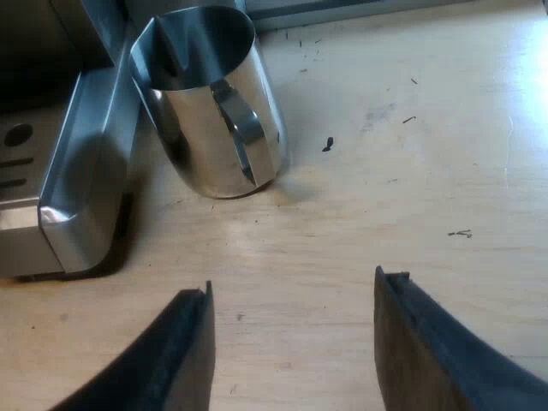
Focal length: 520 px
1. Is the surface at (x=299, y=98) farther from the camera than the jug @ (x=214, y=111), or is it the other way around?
surface at (x=299, y=98)
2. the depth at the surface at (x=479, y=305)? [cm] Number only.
26.8
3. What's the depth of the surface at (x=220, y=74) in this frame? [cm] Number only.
33.0
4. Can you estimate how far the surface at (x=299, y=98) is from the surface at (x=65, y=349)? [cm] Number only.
22.6
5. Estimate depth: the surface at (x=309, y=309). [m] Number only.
0.284
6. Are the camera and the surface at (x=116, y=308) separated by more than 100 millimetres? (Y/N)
Y
